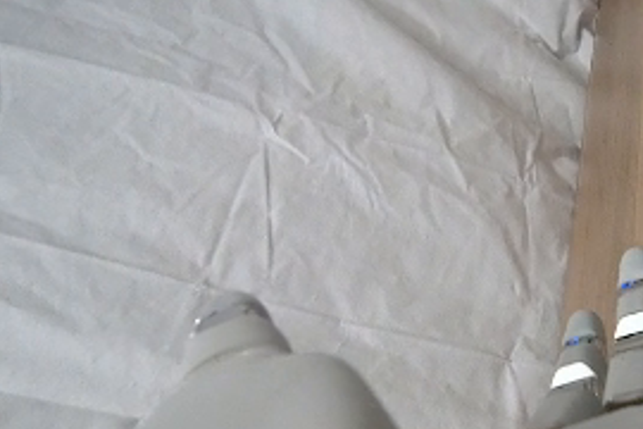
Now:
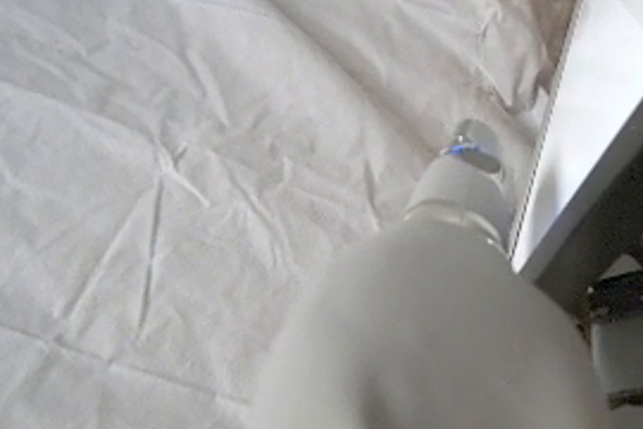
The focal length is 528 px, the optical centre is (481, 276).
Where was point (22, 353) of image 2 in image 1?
[181, 295]
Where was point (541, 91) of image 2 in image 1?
[585, 33]
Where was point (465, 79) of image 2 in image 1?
[512, 30]
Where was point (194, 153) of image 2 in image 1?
[289, 118]
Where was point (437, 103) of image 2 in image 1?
[489, 55]
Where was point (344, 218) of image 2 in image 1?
[425, 161]
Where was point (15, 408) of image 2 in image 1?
[184, 338]
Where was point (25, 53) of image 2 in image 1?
[133, 48]
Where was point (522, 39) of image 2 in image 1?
out of view
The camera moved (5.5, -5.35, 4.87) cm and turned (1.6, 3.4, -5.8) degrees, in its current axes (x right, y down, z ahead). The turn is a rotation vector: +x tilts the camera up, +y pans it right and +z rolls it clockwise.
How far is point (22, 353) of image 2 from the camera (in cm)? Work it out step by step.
Match in image 1: (181, 295)
Lens distortion: small
With the camera's turn undone = (181, 295) rotated by (-1.6, -3.4, 5.8) degrees = (137, 278)
Shift in x = 137 - 22 = 115 px
Pixels from centre = 137 - 481 = -344 px
Depth = (focal length * move right - pixels from centre * move ahead) / shift = (528 * 5.5 - (-344) * 4.87) / 115 = (2904 - (-1675.28)) / 115 = 4579.28 / 115 = 39.8 cm
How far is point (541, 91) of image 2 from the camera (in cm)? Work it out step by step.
Match in image 1: (585, 33)
Lens distortion: small, but non-square pixels can throw off triangulation
Depth ~ 75.9 cm
